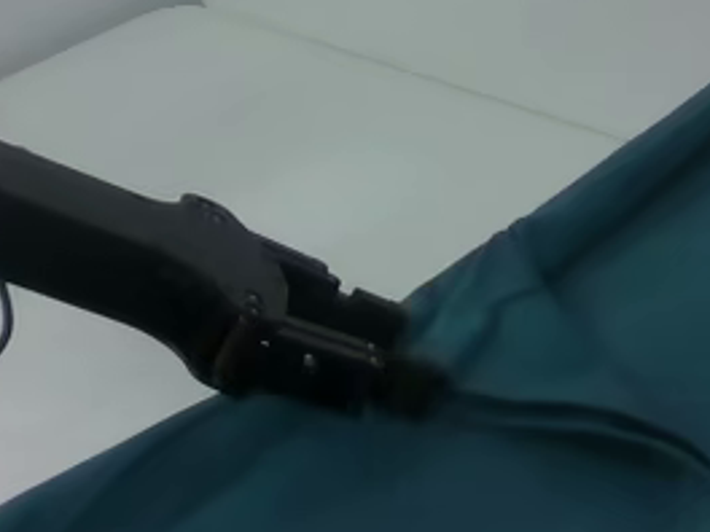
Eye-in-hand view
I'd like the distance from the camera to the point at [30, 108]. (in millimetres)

Looks like 840mm.

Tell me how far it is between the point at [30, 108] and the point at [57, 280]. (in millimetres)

roughly 414mm

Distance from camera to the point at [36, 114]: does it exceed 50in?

No.

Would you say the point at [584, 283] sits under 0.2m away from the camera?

No.

